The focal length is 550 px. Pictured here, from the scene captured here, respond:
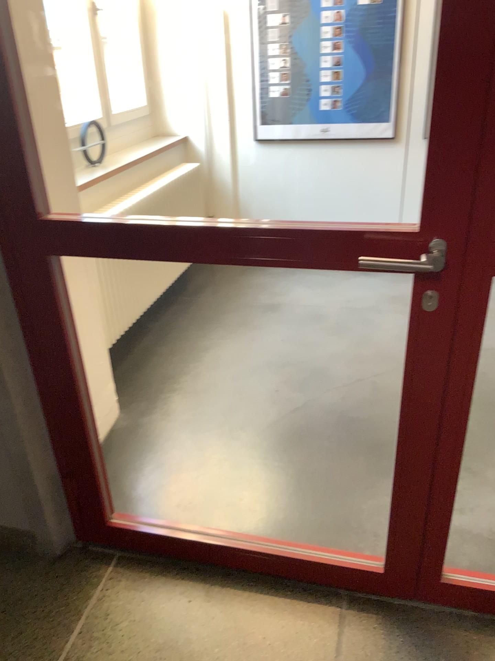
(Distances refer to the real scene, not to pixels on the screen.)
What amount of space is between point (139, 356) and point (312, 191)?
175 centimetres

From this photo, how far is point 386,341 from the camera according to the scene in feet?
9.68

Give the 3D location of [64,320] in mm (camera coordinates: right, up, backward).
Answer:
(-479, 22, -1436)

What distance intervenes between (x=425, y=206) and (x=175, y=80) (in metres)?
3.08

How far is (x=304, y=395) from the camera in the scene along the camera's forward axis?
2562 millimetres

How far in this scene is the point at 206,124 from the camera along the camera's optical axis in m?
3.78

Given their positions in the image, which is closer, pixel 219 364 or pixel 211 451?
pixel 211 451

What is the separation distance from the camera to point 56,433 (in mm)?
1631

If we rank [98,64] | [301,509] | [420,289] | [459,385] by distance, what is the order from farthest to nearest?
[98,64]
[301,509]
[459,385]
[420,289]

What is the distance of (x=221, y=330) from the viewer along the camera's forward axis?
10.3 feet

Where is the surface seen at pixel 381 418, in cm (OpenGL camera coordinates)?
(57, -39, -238)

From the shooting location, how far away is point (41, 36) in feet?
5.96

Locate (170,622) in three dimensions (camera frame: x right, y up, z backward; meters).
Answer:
(-0.22, -0.83, -1.57)

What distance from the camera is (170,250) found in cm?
127

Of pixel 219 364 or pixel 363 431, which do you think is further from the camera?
pixel 219 364

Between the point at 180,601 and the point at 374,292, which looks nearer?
the point at 180,601

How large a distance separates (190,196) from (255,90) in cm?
80

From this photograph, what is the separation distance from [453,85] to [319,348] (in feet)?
6.65

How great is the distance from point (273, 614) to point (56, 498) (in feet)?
2.47

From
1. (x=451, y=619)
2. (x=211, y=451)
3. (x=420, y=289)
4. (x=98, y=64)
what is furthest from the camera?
(x=98, y=64)

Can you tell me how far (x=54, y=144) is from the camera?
185 centimetres

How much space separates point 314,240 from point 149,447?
1392mm

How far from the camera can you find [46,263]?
1.36m
